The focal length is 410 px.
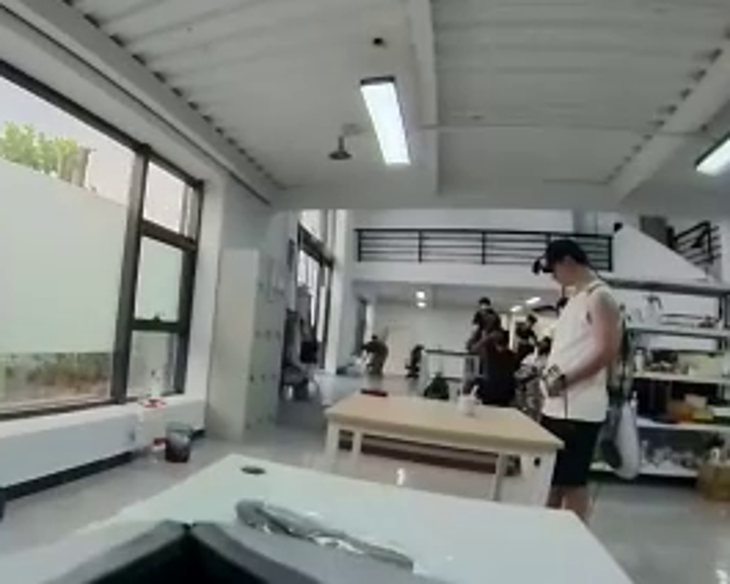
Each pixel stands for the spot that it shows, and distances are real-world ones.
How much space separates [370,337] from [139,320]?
3.463 m

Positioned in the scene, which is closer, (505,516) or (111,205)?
(505,516)

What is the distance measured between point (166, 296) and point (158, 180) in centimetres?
108.0

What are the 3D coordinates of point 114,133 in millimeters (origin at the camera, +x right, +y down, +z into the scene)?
(-1822, -1289, 2689)

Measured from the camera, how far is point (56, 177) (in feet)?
7.130

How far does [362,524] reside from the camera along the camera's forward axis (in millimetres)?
709

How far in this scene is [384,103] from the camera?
2563 millimetres

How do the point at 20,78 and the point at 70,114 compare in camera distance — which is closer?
the point at 20,78

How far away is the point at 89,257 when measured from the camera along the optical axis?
2511mm

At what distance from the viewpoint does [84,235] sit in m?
2.446

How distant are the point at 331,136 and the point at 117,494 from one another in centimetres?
342.6

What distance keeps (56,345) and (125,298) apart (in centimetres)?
74.3

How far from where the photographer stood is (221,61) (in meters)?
2.553

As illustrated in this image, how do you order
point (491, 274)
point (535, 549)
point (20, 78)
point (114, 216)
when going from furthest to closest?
1. point (491, 274)
2. point (114, 216)
3. point (20, 78)
4. point (535, 549)

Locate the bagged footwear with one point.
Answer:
(320,535)

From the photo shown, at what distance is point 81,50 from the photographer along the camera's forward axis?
6.253 ft

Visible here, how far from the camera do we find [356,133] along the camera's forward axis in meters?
3.743

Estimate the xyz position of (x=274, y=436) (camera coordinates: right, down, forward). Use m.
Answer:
(-0.834, 1.439, 3.940)
